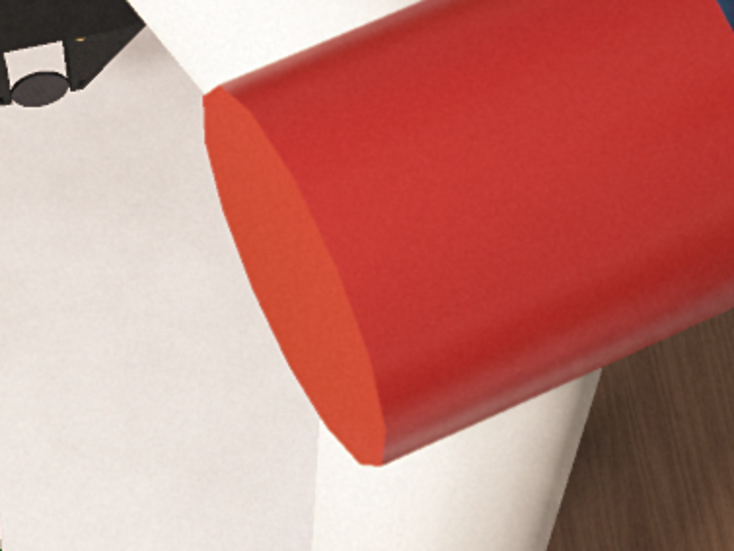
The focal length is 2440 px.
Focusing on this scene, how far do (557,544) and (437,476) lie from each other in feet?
1.72

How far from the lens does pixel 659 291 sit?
461 mm

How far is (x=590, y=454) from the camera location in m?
1.08

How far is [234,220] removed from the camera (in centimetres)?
50.0

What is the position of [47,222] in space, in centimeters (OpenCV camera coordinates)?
(-15.6, -2.6, 118.8)

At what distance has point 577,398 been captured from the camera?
0.52 meters

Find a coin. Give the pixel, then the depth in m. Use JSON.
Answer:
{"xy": [39, 88], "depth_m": 0.980}

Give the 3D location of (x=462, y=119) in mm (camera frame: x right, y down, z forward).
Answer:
(17, -28, 444)

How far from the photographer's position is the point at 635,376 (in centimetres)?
110.5

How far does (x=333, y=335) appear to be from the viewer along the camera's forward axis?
45.8 cm

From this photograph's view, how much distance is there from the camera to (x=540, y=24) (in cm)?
45.6

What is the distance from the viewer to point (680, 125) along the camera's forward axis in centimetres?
45.0
